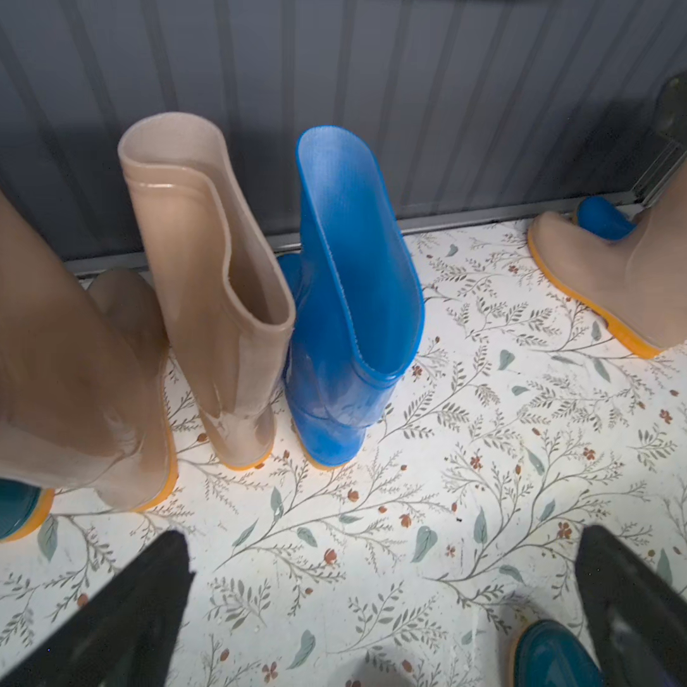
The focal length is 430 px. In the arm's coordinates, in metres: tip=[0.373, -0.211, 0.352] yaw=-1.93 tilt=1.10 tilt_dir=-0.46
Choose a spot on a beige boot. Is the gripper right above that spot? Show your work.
Beige boot: pixel (11, 379)
Spot straight below the gripper: (311, 608)
Offset right in the image ≈ -0.144 m
Offset up in the image ≈ 0.068 m
Image right, in the arm's axes = (cos(yaw), sin(yaw)) = (cos(-1.93), sin(-1.93)) = (-0.352, -0.936)
Image up, in the arm's axes = (-sin(yaw), cos(yaw)) = (0.936, -0.352)
Move = offset right × image right + offset up × image up = -0.144 × (-0.352, -0.936) + 0.068 × (0.936, -0.352) = (0.114, 0.111) m
New position = tip + move = (0.373, -0.211) + (0.114, 0.111) = (0.487, -0.100) m
Length of the move = √(0.114² + 0.111²) = 0.159 m
Lined up (within 0.02 m)? 0.159 ≥ 0.02, so no
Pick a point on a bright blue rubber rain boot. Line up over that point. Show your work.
Bright blue rubber rain boot: pixel (348, 366)
Spot straight below the gripper: (311, 608)
Offset right in the image ≈ 0.000 m
Offset up in the image ≈ 0.086 m
Image right, in the arm's axes = (cos(yaw), sin(yaw)) = (cos(-1.93), sin(-1.93)) = (-0.352, -0.936)
Image up, in the arm's axes = (-sin(yaw), cos(yaw)) = (0.936, -0.352)
Move = offset right × image right + offset up × image up = 0.000 × (-0.352, -0.936) + 0.086 × (0.936, -0.352) = (0.080, -0.030) m
New position = tip + move = (0.373, -0.211) + (0.080, -0.030) = (0.453, -0.241) m
Length of the move = √(0.080² + (-0.030)²) = 0.085 m
Lined up already (within 0.02 m)? 0.085 ≥ 0.02, so no
